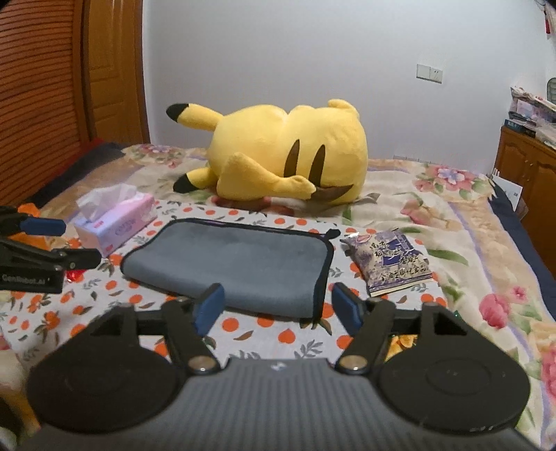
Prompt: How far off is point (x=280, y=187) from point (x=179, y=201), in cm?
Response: About 27.0 cm

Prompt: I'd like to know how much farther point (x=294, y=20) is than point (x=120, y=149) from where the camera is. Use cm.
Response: About 31.0 cm

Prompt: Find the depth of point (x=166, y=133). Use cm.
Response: About 175.9 cm

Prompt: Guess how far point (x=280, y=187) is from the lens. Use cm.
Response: About 51.2 cm

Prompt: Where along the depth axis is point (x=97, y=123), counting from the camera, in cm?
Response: About 123.7 cm

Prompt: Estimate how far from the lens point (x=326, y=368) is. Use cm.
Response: About 5.4 cm

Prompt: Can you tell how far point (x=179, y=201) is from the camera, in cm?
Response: About 61.0 cm

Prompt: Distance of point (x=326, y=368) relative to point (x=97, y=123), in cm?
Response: About 179.8 cm

